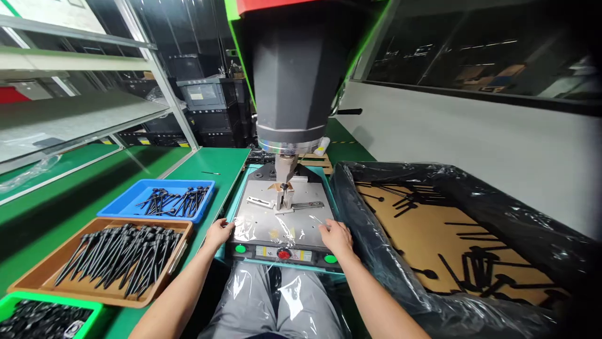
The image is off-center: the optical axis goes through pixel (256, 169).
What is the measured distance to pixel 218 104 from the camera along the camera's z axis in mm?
1314

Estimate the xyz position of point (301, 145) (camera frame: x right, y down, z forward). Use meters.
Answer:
(0.096, -0.069, 0.313)

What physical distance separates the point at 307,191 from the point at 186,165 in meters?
1.012

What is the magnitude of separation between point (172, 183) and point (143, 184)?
146 mm

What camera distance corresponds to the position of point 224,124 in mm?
1443

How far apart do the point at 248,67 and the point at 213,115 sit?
4.242ft

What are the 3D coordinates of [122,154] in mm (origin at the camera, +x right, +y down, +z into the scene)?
(-1099, -166, 1201)

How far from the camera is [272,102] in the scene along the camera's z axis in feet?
0.763

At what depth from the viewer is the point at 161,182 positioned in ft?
2.374

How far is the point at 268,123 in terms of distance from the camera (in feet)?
0.883

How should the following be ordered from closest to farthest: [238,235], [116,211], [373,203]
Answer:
[238,235]
[116,211]
[373,203]

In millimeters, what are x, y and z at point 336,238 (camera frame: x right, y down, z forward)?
(223, 257, 411)

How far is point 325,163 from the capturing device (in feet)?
6.440

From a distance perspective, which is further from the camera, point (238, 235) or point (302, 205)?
point (302, 205)

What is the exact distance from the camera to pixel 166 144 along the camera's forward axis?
1.683 meters

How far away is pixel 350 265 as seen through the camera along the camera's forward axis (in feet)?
1.156

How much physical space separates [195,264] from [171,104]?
39.50 inches

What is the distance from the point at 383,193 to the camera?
2.274ft

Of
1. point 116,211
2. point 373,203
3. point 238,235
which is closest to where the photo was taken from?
point 238,235

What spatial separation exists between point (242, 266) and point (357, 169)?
2.344 feet

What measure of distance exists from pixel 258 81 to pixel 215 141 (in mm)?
1437
